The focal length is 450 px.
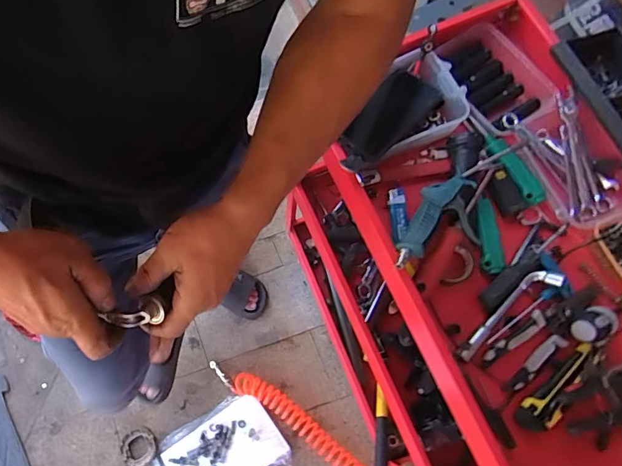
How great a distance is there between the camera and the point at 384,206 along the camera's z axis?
0.66m

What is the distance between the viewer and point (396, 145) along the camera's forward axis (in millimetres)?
647

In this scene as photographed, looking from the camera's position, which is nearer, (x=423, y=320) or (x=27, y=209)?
(x=27, y=209)

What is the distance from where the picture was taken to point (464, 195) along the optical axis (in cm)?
61.9

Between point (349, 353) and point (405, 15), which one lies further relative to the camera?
point (349, 353)

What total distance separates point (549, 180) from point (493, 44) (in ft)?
0.68

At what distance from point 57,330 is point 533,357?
0.56m

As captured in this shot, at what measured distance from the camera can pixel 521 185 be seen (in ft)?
2.23

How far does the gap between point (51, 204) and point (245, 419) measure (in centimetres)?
88.3

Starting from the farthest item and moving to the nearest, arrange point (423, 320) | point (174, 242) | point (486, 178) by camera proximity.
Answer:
point (486, 178) → point (423, 320) → point (174, 242)

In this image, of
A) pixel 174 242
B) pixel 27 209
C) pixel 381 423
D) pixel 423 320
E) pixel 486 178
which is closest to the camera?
pixel 174 242

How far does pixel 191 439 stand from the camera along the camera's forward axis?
1.08m

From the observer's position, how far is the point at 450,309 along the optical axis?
24.80 inches

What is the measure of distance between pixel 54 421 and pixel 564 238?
46.42 inches

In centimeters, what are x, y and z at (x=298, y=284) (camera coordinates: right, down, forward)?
(-4.5, 14.9, 126.7)

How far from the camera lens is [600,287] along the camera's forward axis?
656 mm

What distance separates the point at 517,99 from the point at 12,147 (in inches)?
26.73

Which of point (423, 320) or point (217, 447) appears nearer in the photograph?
point (423, 320)

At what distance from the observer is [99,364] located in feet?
1.93

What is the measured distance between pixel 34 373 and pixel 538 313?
115.7cm

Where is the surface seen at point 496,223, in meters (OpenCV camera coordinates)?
(0.239, -0.008, 0.666)

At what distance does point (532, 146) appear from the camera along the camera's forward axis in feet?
2.29

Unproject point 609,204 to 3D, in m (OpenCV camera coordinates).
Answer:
(0.385, -0.032, 0.693)
